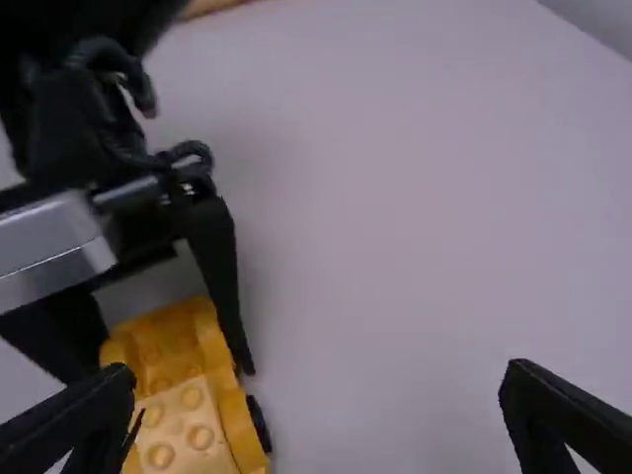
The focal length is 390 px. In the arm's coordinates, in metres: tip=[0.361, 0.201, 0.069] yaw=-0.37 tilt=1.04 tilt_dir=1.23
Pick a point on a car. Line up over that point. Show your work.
Car: at (189, 396)
Going straight down, the gripper lands at: (333, 439)
Gap right in the picture ≈ -0.060 m
Gap up in the picture ≈ 0.012 m
Picture right, in the arm's axes = (cos(yaw), sin(yaw)) = (cos(-0.37), sin(-0.37)) = (0.932, -0.362)
Picture up, in the arm's axes = (-sin(yaw), cos(yaw)) = (0.362, 0.932)
Move = gap right × picture right + gap up × picture up = -0.060 × (0.932, -0.362) + 0.012 × (0.362, 0.932) = (-0.052, 0.033) m
New position = tip + move = (0.361, 0.201) + (-0.052, 0.033) = (0.309, 0.234) m
Distance to move = √((-0.052)² + 0.033²) = 0.062 m
Lined up already (within 0.02 m)? 0.062 ≥ 0.02, so no
